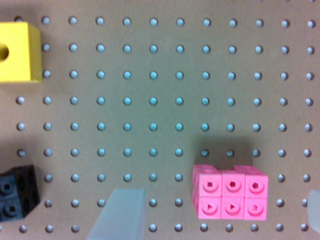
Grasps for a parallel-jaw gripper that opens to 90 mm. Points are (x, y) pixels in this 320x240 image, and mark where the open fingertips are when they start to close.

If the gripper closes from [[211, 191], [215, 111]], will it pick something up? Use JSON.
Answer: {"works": false, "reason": "finger_hits_object"}

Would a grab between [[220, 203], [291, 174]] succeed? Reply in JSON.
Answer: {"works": false, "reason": "finger_hits_object"}

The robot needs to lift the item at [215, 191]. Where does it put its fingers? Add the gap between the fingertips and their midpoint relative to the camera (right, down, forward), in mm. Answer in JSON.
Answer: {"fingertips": [[181, 183], [269, 192]], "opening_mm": 85, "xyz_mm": [62, 66, 294]}

